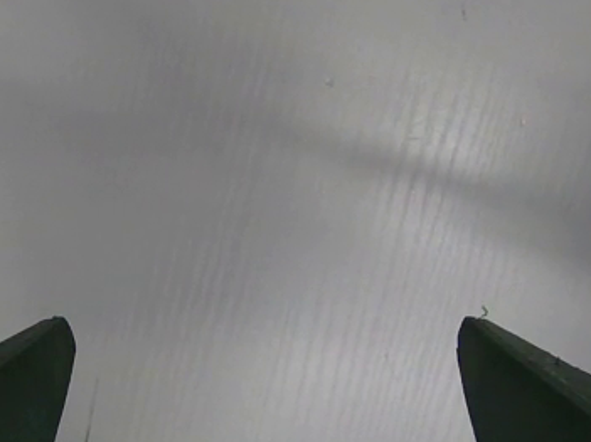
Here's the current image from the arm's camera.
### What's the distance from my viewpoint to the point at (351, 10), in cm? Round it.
22

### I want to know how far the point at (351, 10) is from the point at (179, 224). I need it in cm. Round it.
9

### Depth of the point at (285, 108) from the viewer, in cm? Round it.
23

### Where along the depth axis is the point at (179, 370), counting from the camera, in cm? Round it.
25

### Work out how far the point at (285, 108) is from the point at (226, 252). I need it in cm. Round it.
5

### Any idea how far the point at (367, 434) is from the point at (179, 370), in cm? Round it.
8

